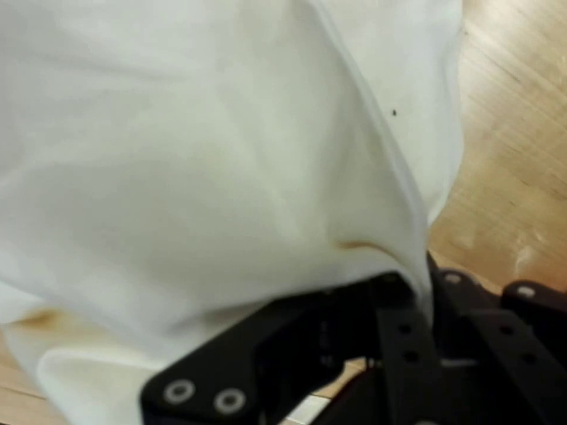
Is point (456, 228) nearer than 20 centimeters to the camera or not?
No.

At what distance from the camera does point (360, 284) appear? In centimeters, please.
In camera coordinates, point (360, 284) has a depth of 13.0 centimeters.

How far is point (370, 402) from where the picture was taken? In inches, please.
The camera is separated from point (370, 402) by 3.2 inches.

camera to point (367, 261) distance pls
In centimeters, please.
Point (367, 261) appears at a camera distance of 12.9 centimeters.

